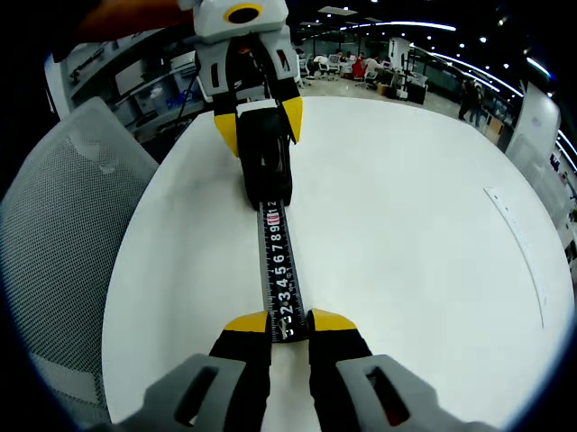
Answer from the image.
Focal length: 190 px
Estimate depth: pixel 350,70.

386.2 cm.

Give me the depth of pixel 433,207.

18.6 cm.

How much distance separates the camera from pixel 300,152?

25.8 cm.

the depth at pixel 326,77?

411.9 cm.

Let me know the depth of pixel 453,233.

16.1 cm.

